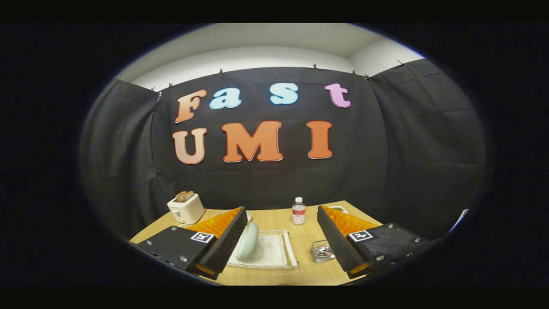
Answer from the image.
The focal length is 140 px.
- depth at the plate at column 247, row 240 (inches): 12.9
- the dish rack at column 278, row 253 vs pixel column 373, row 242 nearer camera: pixel column 373, row 242
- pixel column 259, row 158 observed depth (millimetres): 819
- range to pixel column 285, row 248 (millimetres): 435
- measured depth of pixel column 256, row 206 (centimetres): 83.8
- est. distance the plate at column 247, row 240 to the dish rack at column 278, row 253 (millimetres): 167
